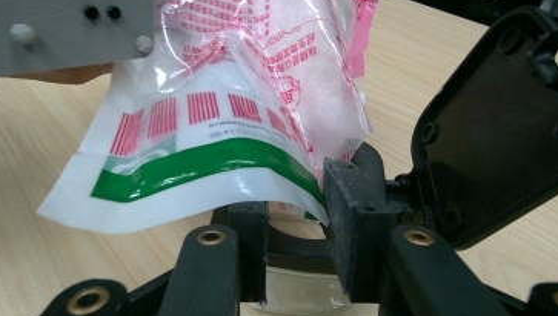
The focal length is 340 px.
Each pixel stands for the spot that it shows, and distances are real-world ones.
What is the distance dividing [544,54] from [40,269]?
0.280 m

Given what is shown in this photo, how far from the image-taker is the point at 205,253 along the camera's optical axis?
0.212 ft

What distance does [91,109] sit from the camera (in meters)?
0.319

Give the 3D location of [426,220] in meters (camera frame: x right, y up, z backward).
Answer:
(0.060, -0.026, -0.139)

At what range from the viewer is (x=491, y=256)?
0.228 m

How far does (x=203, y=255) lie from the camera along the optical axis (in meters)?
0.064

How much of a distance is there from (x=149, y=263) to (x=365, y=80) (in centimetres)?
27.7

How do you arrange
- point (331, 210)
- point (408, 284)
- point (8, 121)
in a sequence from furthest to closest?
point (8, 121)
point (331, 210)
point (408, 284)

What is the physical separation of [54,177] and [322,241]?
0.235 m

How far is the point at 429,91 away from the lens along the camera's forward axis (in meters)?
0.355

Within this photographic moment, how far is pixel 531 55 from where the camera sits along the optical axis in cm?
10.9

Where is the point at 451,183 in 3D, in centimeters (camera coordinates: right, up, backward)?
(6.9, -1.0, -13.6)

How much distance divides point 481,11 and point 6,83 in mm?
1989

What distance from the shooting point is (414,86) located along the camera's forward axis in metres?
0.360

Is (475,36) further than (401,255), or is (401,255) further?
(475,36)

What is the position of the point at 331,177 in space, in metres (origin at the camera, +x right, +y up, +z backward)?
(0.014, -0.005, -0.093)

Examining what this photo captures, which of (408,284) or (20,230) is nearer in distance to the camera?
(408,284)

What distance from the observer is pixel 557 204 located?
26.1 centimetres

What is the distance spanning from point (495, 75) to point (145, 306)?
13.7 cm

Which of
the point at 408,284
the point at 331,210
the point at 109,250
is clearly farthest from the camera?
the point at 109,250

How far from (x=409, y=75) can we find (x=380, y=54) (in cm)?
5.0

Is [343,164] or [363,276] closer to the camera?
[363,276]

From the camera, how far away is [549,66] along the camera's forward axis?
0.104 meters
